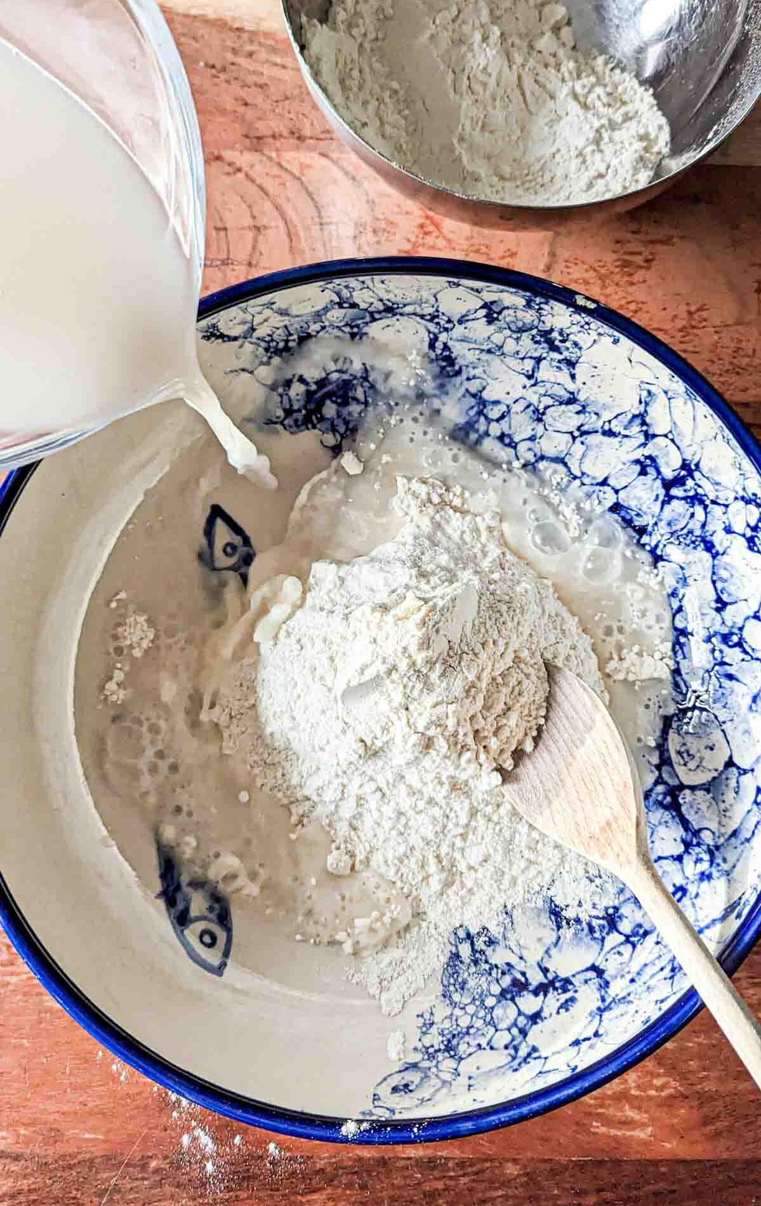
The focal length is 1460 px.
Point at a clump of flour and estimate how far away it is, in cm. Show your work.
Location: (414, 724)
Edge pixels: (403, 477), (421, 984)
Span in the image = √((421 − 403)² + (984 − 477)²) = 507 px
Real span ≈ 17.0 cm
Distance = focal length × real span ÷ span in the image = 1460 × 17.0 ÷ 507 = 49.0 cm
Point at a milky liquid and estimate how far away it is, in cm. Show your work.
Location: (215, 629)
Edge pixels: (104, 817), (548, 484)
Span in the image = √((548 − 104)² + (817 − 484)²) = 555 px
Real span ≈ 19.7 cm
Distance = focal length × real span ÷ span in the image = 1460 × 19.7 ÷ 555 = 51.8 cm
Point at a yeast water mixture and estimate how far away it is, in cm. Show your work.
Location: (355, 692)
Edge pixels: (138, 876), (581, 500)
Span in the image = √((581 − 138)² + (876 − 500)²) = 581 px
Real span ≈ 20.3 cm
Distance = focal length × real span ÷ span in the image = 1460 × 20.3 ÷ 581 = 51.0 cm
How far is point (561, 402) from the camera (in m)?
0.52
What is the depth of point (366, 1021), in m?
0.50
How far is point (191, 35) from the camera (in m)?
0.54
